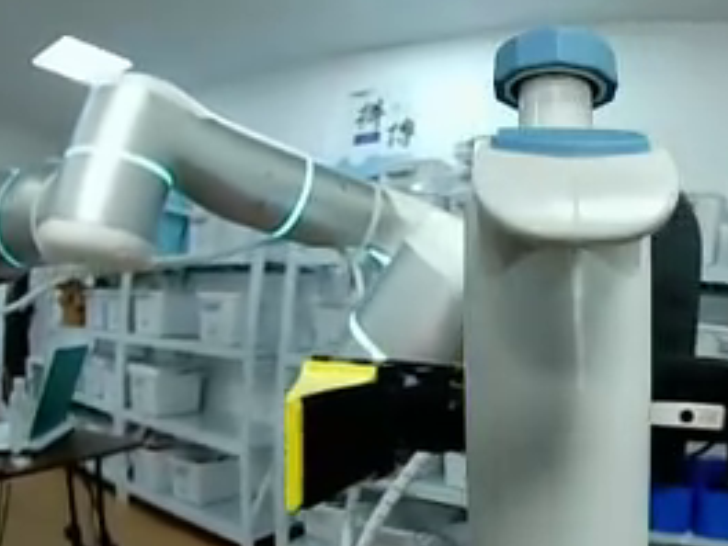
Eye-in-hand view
1. More than 5.9 feet between the camera and point x=186, y=519?
yes
2. What's the z-distance of point x=246, y=191 from the camera?
2.0 feet
3. Find the depth of point x=221, y=6.
9.3 feet
4. Need to know how much deeper point x=64, y=315 is than point x=712, y=125.
5.6 feet
5. Need depth of point x=417, y=541 from the camera.
6.3 feet
